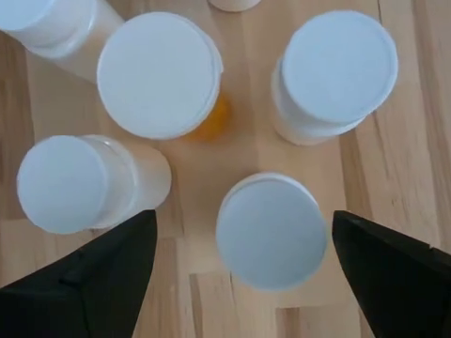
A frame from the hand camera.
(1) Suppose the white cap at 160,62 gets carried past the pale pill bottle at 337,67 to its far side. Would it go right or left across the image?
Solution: right
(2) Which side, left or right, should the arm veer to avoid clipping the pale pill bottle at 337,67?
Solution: left
